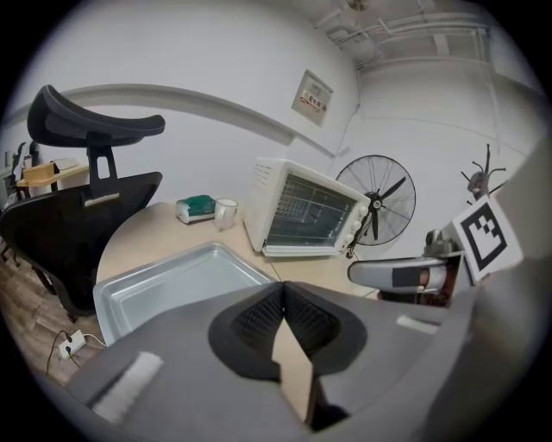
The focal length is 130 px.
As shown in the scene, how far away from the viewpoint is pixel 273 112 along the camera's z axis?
1.013 m

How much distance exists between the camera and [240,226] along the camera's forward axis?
49.2 centimetres

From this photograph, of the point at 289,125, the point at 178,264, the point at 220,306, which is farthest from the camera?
the point at 289,125

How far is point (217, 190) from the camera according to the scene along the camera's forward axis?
3.965 ft

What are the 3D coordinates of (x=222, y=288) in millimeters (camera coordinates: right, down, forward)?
(-112, 139, 233)

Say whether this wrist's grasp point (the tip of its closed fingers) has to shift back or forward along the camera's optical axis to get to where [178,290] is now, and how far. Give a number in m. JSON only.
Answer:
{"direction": "forward", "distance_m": 0.078}

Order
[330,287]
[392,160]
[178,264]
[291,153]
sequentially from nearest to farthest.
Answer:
[178,264] < [330,287] < [392,160] < [291,153]

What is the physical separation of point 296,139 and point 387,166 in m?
0.945

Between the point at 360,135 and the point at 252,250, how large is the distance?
185.0cm

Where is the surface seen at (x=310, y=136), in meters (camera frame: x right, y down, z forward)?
(0.352, -0.931, 1.289)

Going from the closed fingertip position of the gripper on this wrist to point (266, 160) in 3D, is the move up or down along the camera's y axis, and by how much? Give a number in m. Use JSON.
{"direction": "up", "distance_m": 0.227}

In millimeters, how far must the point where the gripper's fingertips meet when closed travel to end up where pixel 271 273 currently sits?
229

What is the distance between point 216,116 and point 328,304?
1.422 meters

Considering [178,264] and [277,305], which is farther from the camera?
[178,264]

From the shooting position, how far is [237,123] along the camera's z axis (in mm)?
1028

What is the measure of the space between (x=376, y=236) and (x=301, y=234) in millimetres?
928

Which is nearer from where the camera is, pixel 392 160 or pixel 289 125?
pixel 392 160

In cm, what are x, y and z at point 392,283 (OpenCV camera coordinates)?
(11.4, 6.4, 9.8)

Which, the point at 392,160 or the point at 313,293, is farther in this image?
the point at 392,160

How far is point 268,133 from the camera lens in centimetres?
118.9

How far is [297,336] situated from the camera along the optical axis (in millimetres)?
85

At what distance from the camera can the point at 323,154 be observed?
4.930ft

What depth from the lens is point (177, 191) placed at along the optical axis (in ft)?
3.360

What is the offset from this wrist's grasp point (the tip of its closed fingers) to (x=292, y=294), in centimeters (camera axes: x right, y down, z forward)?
(0.3, 0.6, -1.6)

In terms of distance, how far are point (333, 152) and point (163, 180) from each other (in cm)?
192.0

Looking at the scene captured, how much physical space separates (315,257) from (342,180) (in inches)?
31.15

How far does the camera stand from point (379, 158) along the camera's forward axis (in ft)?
2.659
